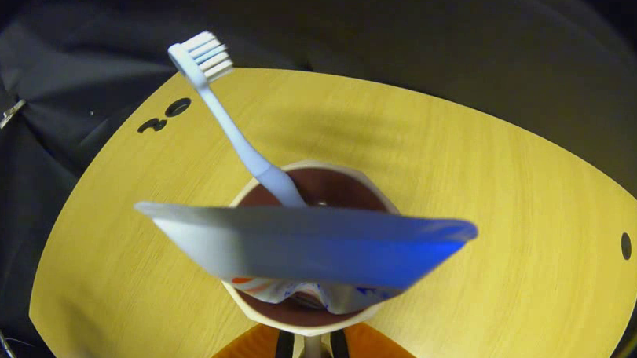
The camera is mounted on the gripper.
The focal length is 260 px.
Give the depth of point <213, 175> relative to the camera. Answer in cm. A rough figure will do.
Maybe 30 cm.
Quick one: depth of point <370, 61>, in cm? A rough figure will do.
Point <370, 61> sits about 32 cm away.
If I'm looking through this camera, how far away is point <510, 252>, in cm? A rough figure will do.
Around 21 cm.
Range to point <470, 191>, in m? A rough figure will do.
I'd say 0.25 m.
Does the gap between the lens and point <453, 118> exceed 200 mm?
yes
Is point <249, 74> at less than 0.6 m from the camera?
yes
